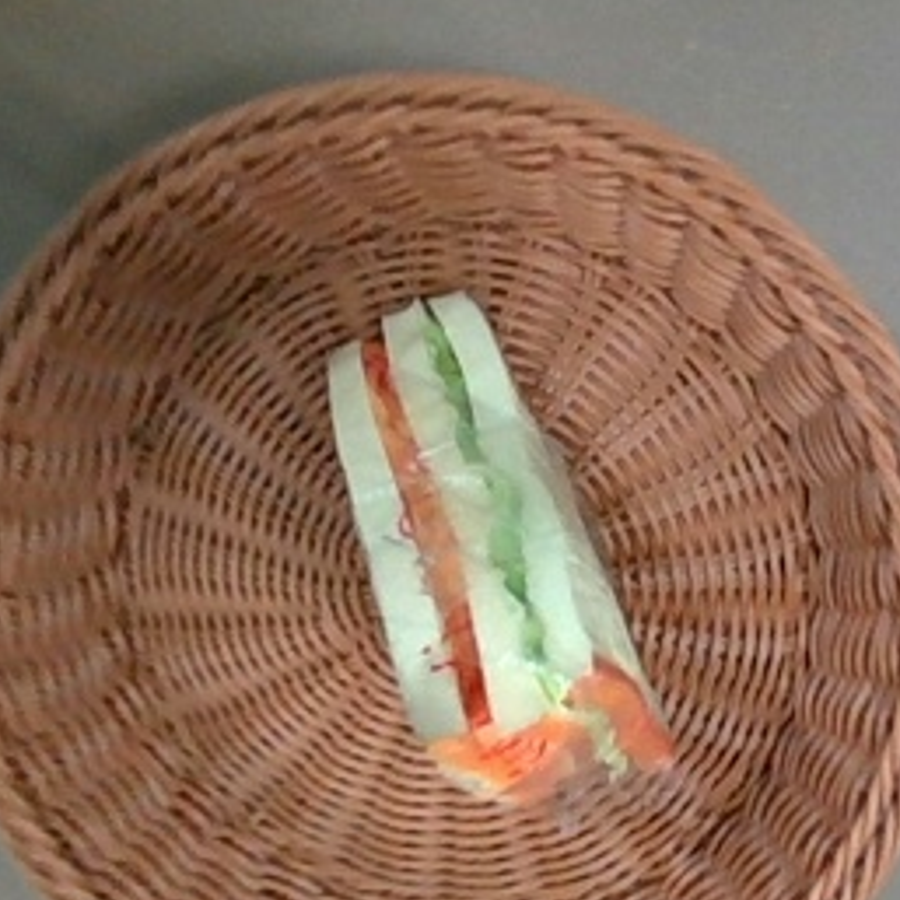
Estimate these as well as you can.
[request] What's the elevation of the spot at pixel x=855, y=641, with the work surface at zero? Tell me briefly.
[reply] It's 35 mm up.
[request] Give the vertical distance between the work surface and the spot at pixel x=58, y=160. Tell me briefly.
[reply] It's 0 mm up.
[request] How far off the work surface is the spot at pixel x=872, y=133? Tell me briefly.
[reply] Its height is 0 mm.
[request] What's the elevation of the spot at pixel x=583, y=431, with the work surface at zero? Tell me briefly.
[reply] Its height is 18 mm.
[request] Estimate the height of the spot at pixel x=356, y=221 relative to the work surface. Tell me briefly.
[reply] It's 17 mm up.
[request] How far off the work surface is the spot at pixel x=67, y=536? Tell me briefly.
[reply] Its height is 27 mm.
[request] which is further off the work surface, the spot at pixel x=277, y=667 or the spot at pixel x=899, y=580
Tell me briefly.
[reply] It's the spot at pixel x=899, y=580.
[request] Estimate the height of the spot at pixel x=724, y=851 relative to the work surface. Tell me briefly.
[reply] It's 22 mm up.
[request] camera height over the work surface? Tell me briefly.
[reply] It's 416 mm up.
